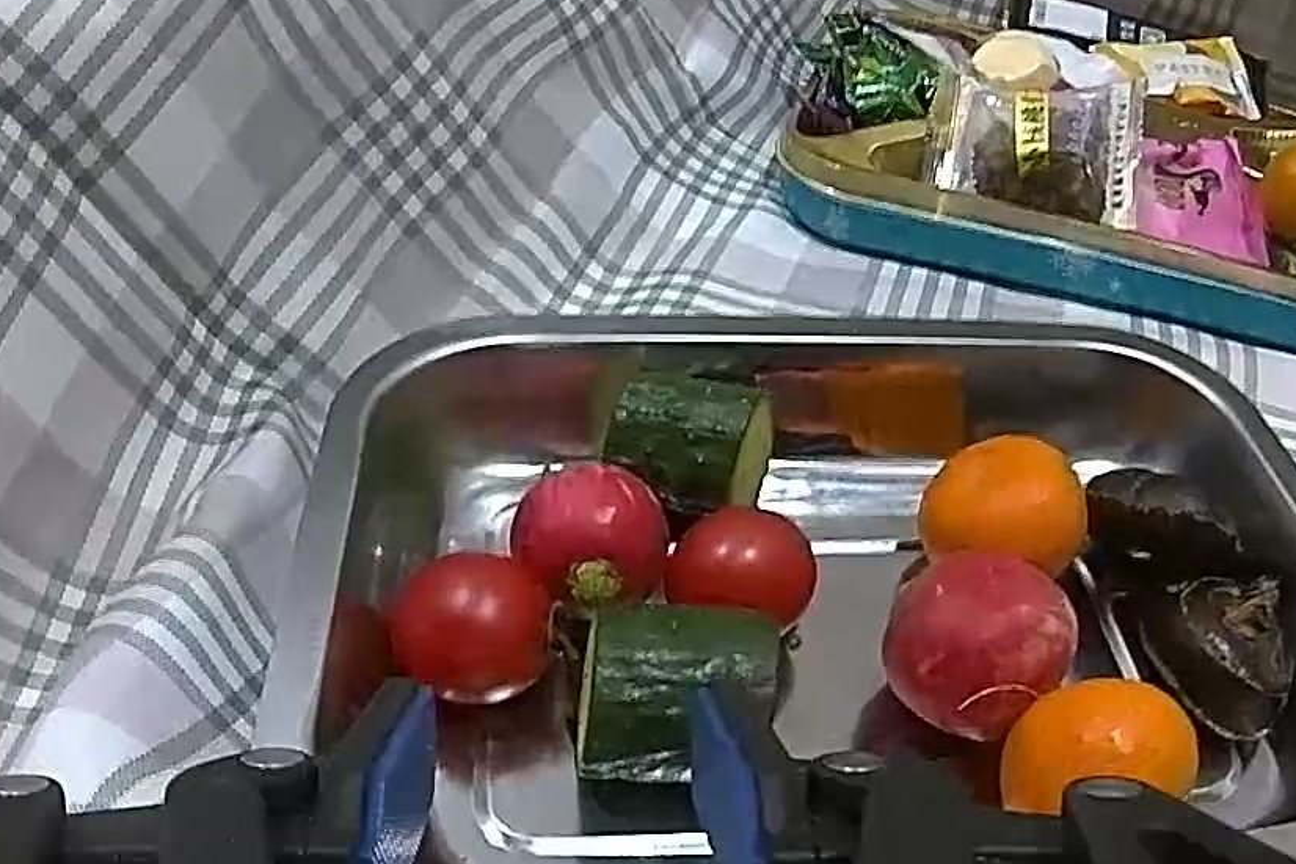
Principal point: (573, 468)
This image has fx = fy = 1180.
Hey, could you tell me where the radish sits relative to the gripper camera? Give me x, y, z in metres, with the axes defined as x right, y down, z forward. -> (0.003, 0.021, 0.252)
